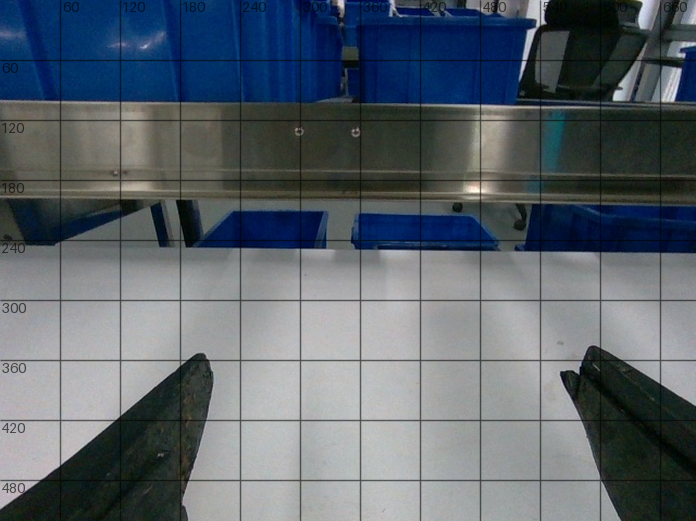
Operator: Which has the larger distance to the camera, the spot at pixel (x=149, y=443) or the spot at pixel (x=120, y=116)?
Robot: Of the spot at pixel (x=149, y=443) and the spot at pixel (x=120, y=116), the more remote from the camera is the spot at pixel (x=120, y=116).
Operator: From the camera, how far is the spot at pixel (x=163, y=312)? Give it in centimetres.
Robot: The spot at pixel (x=163, y=312) lies at roughly 43.9cm from the camera.
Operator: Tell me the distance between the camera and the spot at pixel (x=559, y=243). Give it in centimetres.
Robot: In this image, the depth of the spot at pixel (x=559, y=243) is roughly 95.9cm.
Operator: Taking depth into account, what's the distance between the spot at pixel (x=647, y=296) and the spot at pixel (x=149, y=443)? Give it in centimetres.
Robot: The spot at pixel (x=149, y=443) lies at a distance from the spot at pixel (x=647, y=296) of about 53.0cm.
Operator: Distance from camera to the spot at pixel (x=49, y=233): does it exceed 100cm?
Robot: no
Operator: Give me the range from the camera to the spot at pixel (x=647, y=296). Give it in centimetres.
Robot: The spot at pixel (x=647, y=296) is at a depth of 47.4cm.
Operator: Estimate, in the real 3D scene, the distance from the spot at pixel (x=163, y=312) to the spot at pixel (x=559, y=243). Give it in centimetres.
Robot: A straight line from the spot at pixel (x=163, y=312) to the spot at pixel (x=559, y=243) would be 82.7cm long.
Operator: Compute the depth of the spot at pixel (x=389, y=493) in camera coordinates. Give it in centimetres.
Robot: From the lens, the spot at pixel (x=389, y=493) is about 27.6cm away.
